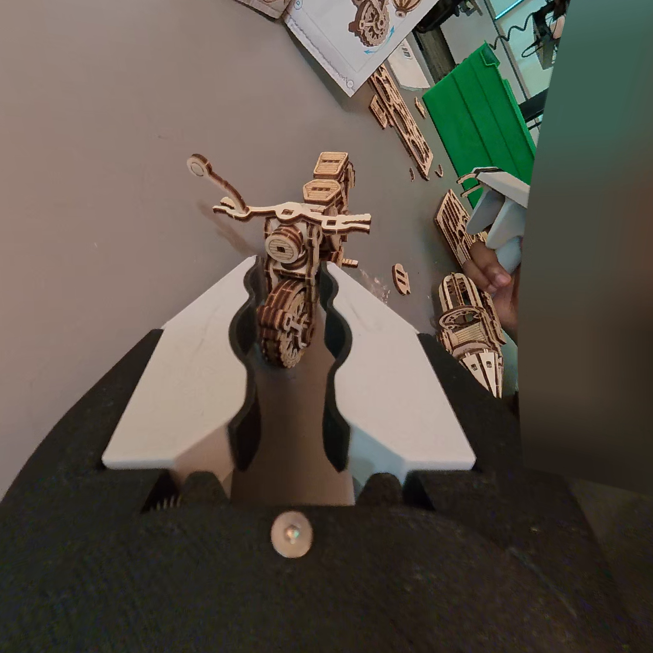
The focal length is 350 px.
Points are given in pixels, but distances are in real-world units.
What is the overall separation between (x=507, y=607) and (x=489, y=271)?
1.180ft

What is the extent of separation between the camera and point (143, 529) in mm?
51

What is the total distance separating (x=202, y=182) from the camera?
156 mm

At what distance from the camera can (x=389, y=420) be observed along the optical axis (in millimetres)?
74

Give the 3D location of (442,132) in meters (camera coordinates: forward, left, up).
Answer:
(0.553, -0.183, 0.314)

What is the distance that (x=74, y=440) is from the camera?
0.065 metres

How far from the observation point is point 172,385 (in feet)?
0.253

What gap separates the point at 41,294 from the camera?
0.321ft

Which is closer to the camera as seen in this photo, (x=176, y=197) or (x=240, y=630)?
(x=240, y=630)

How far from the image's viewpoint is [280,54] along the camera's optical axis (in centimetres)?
24.2

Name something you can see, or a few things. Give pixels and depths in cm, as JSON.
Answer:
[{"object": "green bin", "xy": [477, 112], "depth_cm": 51.6}, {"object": "grey table", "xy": [38, 148], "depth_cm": 10.4}, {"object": "wooden motorcycle model", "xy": [301, 234], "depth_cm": 12.8}]

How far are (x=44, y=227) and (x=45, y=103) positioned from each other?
4.9cm

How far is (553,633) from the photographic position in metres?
0.048

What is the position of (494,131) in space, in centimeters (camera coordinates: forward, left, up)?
(51.7, -24.7, 29.2)

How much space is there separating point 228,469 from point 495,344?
0.840ft

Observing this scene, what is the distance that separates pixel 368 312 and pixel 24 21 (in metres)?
0.161

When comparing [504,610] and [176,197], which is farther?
[176,197]

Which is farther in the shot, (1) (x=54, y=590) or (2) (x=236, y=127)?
(2) (x=236, y=127)
